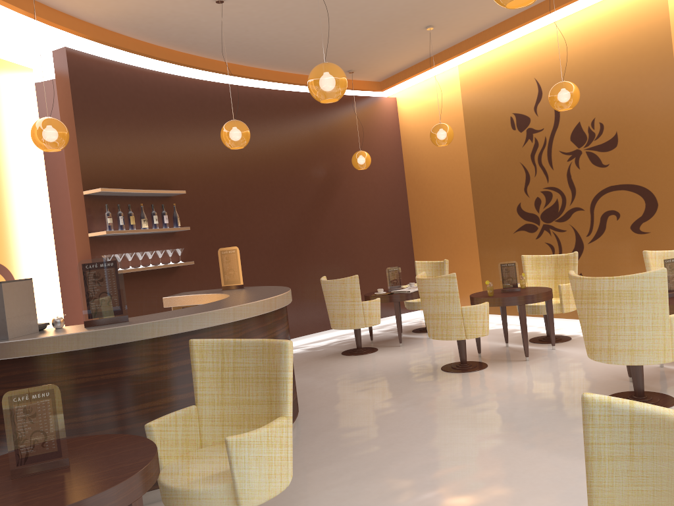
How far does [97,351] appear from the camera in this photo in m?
3.42

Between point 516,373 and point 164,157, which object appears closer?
point 516,373

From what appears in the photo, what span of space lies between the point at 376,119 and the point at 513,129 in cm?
256

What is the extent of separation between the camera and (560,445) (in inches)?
146

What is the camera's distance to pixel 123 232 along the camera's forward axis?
20.5ft

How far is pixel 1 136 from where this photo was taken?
6142 millimetres

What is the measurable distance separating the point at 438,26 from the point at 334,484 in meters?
5.88

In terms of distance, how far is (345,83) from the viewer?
14.2 feet

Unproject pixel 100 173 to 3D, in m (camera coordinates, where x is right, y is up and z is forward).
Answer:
(-2.58, 0.87, 6.37)

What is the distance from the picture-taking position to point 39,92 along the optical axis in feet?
23.5

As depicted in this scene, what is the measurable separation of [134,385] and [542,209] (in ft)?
19.7

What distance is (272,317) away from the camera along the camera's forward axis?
4.33m

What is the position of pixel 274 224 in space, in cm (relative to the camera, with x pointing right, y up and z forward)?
(-91, 42, 853)

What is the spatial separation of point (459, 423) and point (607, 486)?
3103 millimetres

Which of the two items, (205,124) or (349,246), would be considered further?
(349,246)

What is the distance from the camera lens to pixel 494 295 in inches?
247

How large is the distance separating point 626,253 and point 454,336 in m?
2.63

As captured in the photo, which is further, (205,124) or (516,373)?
(205,124)

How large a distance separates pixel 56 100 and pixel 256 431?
609 centimetres

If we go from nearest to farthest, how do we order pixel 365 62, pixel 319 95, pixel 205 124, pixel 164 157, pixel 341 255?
pixel 319 95
pixel 164 157
pixel 205 124
pixel 365 62
pixel 341 255

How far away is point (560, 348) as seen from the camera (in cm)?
641

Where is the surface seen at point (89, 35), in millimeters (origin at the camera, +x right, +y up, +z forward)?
(-2570, 2256, 6054)

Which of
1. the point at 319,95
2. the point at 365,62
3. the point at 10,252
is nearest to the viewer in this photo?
the point at 319,95
